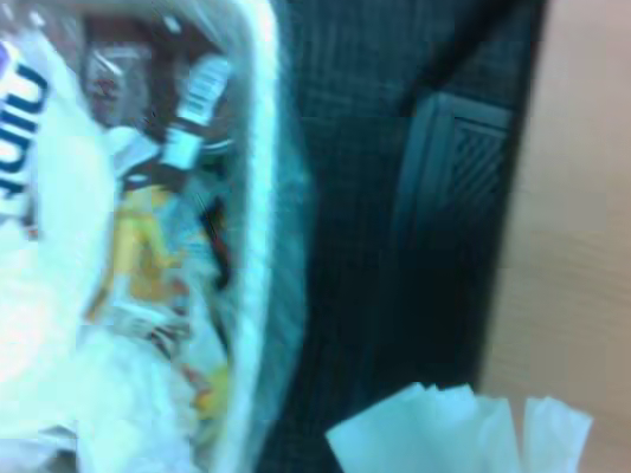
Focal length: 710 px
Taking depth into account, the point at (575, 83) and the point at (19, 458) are 347 mm apart.
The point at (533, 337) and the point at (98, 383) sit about 227 mm from each other.
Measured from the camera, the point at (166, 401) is 397 mm away.
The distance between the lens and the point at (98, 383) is 384 mm.
